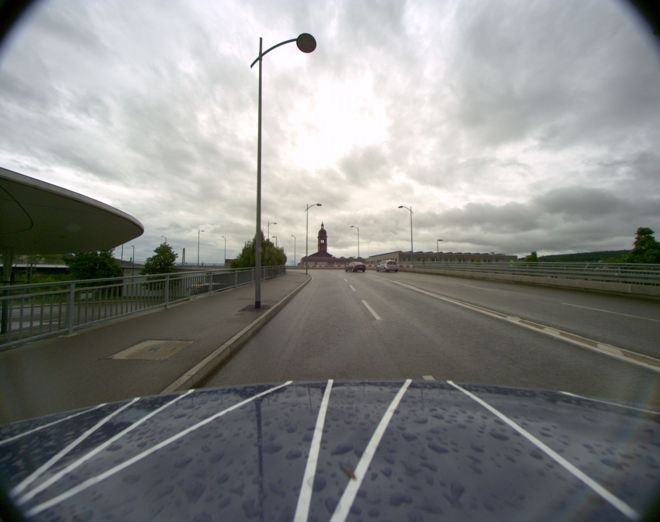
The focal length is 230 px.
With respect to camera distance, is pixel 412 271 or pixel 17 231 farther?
pixel 412 271

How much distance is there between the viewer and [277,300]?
9441 millimetres

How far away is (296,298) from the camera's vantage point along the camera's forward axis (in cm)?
1093

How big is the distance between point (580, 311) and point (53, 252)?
37.3 metres

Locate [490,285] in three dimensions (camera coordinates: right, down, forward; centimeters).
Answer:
(959, 133, 1397)

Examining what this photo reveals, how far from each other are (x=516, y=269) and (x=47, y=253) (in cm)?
4235

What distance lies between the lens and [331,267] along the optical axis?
52129mm

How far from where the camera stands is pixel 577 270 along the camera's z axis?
10732 mm

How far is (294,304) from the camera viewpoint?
9.35m

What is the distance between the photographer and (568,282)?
10960 mm

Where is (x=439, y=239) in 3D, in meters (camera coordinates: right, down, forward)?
(14.89, -3.30, 32.00)

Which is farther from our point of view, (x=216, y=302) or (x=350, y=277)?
(x=350, y=277)

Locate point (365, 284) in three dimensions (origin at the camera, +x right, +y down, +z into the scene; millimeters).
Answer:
(2372, 1423, 16066)

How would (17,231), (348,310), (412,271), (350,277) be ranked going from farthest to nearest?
(412,271) → (350,277) → (17,231) → (348,310)

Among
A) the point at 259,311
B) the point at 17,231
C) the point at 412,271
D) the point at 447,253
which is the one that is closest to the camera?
the point at 259,311

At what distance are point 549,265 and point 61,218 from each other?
23186 millimetres

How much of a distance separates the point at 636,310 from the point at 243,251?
67.2 feet

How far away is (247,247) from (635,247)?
74.1 ft

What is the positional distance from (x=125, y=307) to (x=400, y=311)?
7.41m

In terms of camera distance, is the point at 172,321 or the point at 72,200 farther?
the point at 72,200

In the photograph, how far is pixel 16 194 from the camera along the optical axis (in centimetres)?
765

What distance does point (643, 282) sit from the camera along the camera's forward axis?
8364 millimetres

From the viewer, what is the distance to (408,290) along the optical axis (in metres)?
12.1
